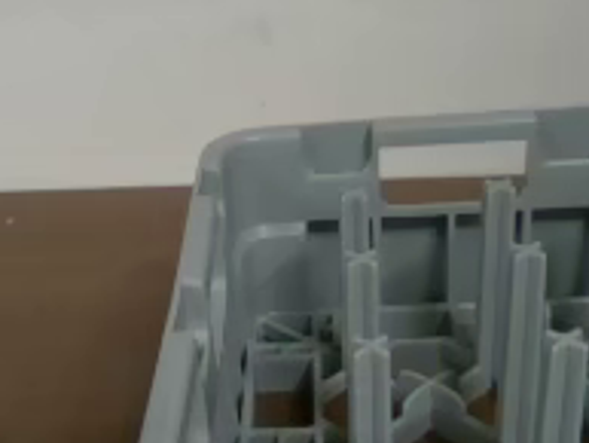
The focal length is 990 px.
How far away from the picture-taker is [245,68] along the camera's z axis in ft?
1.99

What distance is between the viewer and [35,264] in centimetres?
55.3

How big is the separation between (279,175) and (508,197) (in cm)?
9.6

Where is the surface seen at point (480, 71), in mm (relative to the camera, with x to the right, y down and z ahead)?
(106, -86, 600)

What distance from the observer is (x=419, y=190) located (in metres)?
0.61

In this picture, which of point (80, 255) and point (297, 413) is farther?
point (80, 255)

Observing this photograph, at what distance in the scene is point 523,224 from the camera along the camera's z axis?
432 mm

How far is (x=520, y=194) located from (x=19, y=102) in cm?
33.6

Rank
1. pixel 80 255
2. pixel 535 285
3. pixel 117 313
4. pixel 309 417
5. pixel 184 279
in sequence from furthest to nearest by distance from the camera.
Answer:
1. pixel 80 255
2. pixel 117 313
3. pixel 309 417
4. pixel 535 285
5. pixel 184 279

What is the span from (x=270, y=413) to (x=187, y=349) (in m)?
0.13

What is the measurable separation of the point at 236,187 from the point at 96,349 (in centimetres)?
11.5

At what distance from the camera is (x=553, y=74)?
1.966 ft

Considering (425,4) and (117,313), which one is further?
(425,4)

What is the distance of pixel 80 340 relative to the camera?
475 mm

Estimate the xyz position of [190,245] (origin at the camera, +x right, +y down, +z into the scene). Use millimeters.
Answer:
(-35, 8, 327)

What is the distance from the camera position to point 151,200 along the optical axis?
0.62 m

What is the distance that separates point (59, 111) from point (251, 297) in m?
0.25

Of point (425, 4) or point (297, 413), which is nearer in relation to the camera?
point (297, 413)

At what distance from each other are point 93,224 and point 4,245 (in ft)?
0.18

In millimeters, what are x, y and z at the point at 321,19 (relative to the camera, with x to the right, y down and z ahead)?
(14, -116, 591)

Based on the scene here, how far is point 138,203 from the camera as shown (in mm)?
619

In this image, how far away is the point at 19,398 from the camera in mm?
433

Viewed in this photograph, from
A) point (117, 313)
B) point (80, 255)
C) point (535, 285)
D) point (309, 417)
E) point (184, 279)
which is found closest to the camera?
point (184, 279)
